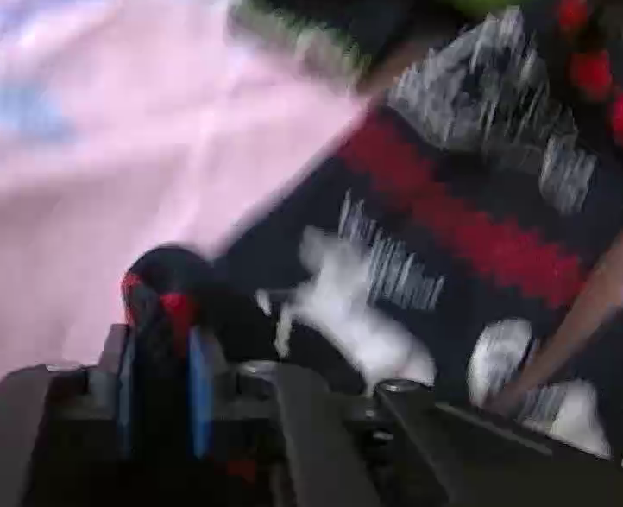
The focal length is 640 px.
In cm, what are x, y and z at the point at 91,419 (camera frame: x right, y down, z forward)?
(-3.0, 2.4, 8.3)

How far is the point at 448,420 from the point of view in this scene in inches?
3.37

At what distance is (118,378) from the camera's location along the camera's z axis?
97 millimetres

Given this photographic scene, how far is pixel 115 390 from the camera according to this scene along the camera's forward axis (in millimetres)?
93

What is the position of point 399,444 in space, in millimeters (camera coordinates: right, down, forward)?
(12, 25, 80)

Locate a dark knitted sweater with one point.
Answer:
[562, 237]

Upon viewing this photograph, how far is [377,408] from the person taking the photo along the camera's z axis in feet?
0.297

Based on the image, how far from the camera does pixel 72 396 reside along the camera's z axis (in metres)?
0.089

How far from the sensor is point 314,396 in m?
0.090

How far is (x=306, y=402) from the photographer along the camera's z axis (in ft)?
0.289

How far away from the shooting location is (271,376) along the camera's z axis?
3.85 inches

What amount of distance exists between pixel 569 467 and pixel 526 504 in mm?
10
